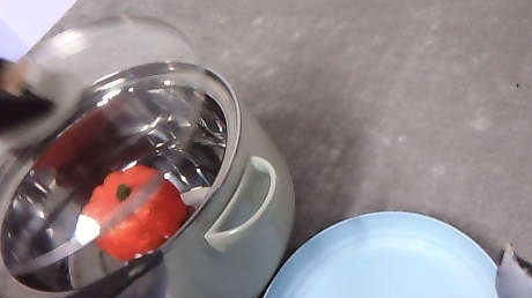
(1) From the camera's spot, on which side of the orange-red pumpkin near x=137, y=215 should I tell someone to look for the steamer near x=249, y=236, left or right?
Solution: right
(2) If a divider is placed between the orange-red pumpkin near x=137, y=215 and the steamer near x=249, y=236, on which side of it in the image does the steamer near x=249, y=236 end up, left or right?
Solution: right
